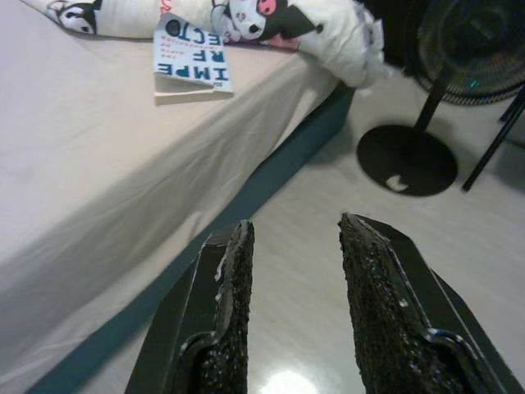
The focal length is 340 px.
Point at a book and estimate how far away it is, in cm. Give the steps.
Location: (190, 66)
Endpoints: (154, 58), (225, 53)
Span in pixels = sqrt((225 - 154)**2 + (58 - 53)**2) = 71 px
Physical span ~ 14.5 cm
Depth = focal length * physical span / span in pixels = 340 * 14.5 / 71 = 69.4 cm
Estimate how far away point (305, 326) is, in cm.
76.5
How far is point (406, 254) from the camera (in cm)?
7.4
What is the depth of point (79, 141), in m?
0.565
